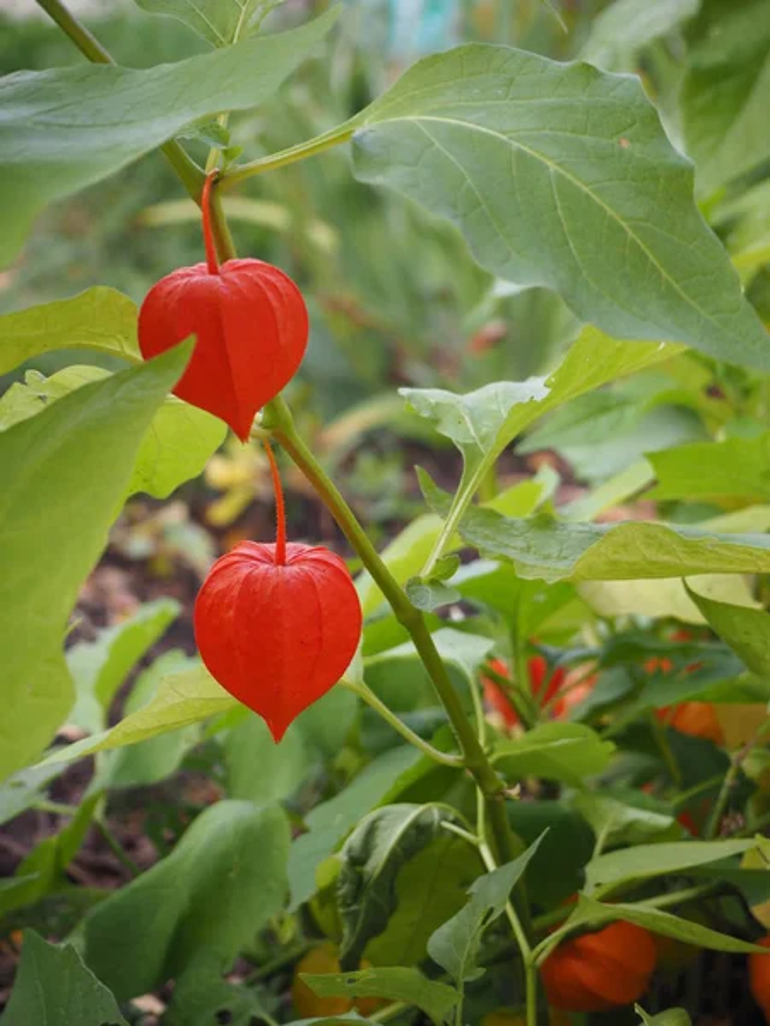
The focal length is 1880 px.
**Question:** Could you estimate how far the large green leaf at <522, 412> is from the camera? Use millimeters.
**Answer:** 611 mm.

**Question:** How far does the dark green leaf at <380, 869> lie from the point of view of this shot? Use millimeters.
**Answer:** 607 mm.

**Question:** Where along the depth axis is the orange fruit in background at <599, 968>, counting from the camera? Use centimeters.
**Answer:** 63.9 cm.

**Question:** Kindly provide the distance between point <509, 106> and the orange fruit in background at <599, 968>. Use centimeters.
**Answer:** 29.3 cm.

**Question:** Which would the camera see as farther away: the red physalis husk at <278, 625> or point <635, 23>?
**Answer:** Point <635, 23>.

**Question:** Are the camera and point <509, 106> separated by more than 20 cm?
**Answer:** Yes.

